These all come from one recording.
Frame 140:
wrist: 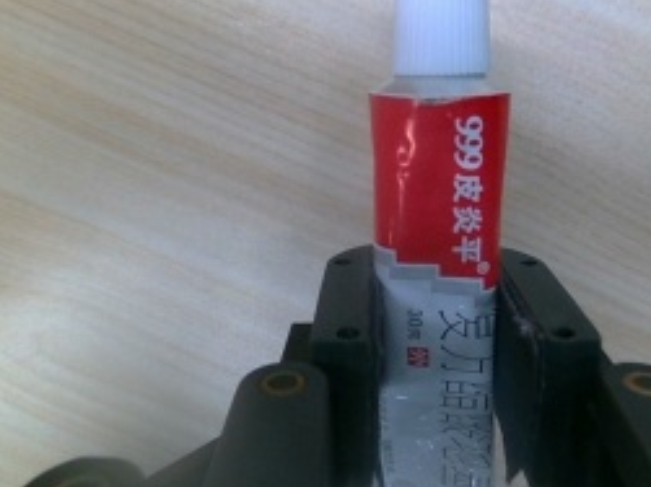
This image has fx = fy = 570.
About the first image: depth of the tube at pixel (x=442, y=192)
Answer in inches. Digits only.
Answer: 3
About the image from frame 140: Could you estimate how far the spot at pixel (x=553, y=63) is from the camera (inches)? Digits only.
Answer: 4
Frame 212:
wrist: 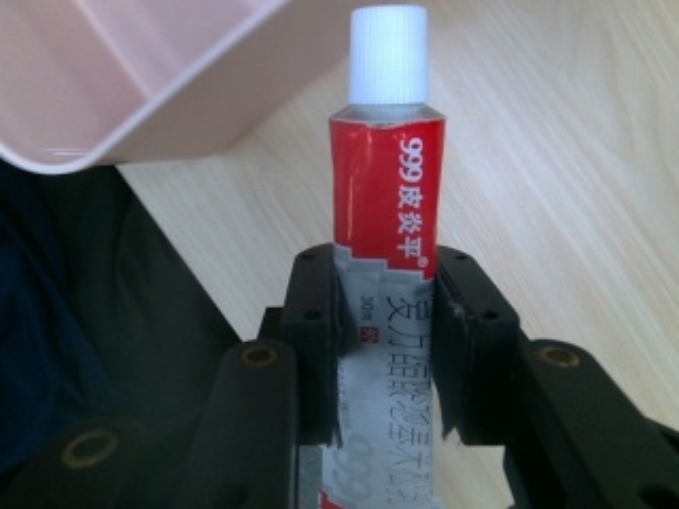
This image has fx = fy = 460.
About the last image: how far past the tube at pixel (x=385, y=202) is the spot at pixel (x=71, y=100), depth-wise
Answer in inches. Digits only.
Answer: 4
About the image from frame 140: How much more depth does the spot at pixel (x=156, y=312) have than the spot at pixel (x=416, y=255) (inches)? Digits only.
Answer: 2
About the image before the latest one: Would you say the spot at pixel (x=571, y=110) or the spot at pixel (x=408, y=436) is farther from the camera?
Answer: spot at pixel (x=571, y=110)
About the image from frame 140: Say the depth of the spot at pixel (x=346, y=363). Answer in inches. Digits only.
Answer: 3
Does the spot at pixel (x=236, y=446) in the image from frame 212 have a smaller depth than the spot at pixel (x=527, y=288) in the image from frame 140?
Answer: yes
